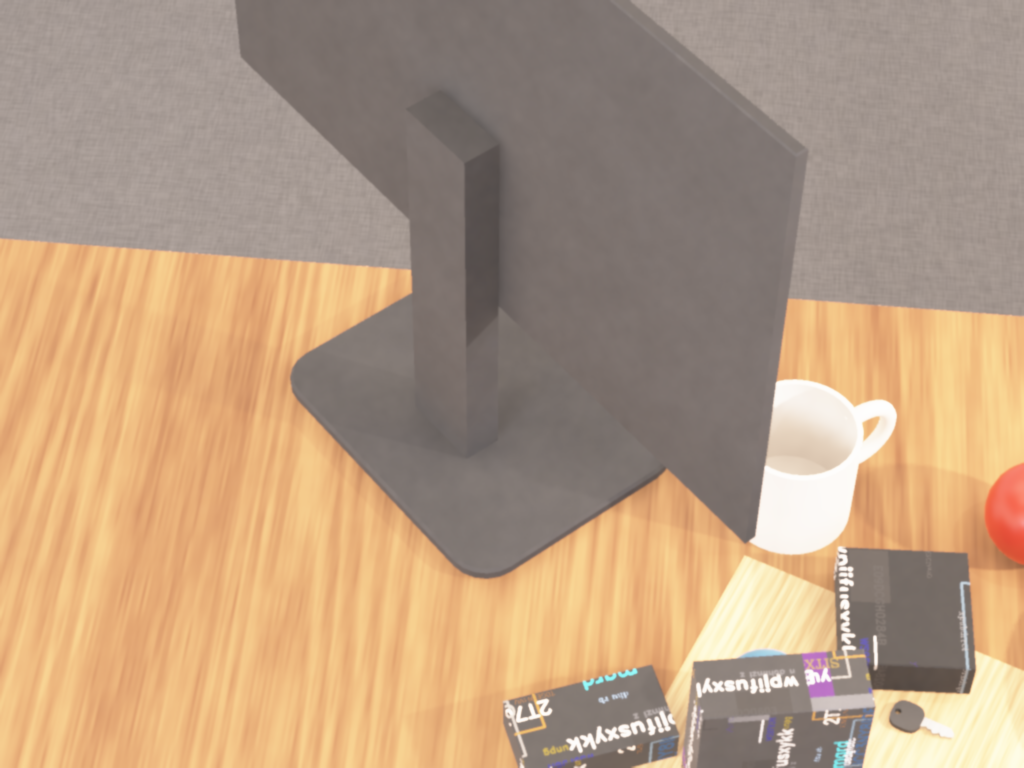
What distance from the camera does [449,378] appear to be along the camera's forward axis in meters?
1.605

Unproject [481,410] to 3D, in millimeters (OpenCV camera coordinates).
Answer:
(-19, 17, 1620)

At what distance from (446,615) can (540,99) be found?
14.15 inches

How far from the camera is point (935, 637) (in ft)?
5.048

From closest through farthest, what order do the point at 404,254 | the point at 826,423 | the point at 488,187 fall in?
the point at 488,187, the point at 826,423, the point at 404,254

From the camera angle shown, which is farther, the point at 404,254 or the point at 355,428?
the point at 404,254

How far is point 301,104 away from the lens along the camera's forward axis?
5.421 ft

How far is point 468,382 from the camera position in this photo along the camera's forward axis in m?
1.588

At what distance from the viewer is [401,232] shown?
9.416 feet

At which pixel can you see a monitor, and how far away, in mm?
(556, 229), 1446 mm

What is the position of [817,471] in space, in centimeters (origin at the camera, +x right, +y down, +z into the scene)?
(19.6, 5.6, 165.0)

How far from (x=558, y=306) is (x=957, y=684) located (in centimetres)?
33.2

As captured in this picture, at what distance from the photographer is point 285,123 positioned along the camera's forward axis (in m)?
2.978

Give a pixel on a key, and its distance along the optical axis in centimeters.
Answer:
(915,720), 153.1 centimeters

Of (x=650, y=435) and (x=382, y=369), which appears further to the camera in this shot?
(x=382, y=369)

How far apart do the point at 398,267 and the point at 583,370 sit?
1.346m

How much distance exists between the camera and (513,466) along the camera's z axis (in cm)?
164.3

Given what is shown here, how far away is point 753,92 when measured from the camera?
3017 millimetres

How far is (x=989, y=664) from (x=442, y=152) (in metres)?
0.460
